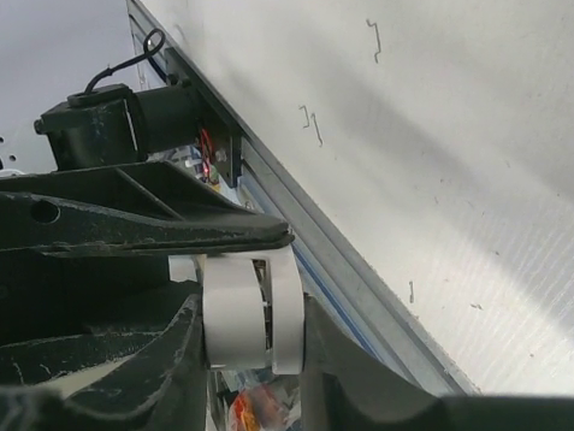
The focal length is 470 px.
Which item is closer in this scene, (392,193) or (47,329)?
(47,329)

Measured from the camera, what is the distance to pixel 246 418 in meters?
0.65

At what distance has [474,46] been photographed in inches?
6.80

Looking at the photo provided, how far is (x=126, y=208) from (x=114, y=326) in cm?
4.7

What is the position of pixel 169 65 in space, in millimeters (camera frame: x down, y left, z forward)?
(-170, 134, 536)

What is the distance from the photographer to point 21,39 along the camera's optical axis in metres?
0.65

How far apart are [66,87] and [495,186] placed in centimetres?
70.7

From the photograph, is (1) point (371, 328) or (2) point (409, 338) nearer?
(2) point (409, 338)

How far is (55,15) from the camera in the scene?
65.7cm

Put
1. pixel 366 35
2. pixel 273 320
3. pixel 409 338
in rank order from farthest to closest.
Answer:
1. pixel 409 338
2. pixel 366 35
3. pixel 273 320

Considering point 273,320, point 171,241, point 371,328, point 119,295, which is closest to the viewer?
point 273,320

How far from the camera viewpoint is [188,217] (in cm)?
16.8

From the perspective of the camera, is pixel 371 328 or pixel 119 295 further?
pixel 371 328

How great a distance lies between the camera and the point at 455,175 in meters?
0.20

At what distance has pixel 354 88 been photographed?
0.24 m

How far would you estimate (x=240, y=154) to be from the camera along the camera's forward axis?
42.6 cm

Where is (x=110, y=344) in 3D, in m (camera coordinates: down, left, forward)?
(0.047, 0.064, 0.164)

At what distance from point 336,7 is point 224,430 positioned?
0.81 metres

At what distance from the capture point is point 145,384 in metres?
0.07

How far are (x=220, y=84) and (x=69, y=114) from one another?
13.6 centimetres

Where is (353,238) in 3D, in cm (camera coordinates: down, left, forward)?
(1.4, -4.0, 28.5)

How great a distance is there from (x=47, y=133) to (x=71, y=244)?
1.012 ft

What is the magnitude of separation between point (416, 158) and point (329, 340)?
0.14 metres
